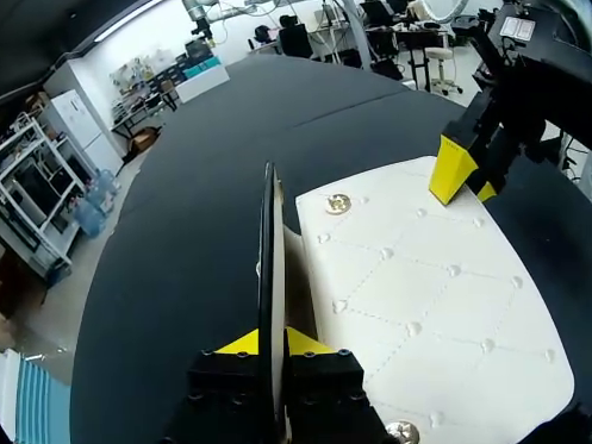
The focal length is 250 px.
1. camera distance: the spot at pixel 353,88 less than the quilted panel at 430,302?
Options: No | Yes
No
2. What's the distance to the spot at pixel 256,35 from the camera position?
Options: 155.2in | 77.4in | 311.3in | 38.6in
155.2in
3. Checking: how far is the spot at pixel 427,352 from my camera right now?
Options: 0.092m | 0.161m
0.092m
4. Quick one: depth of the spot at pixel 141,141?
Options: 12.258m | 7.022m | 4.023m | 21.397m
4.023m
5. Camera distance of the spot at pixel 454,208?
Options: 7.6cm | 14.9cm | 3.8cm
14.9cm
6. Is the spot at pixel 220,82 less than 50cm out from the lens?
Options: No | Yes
No
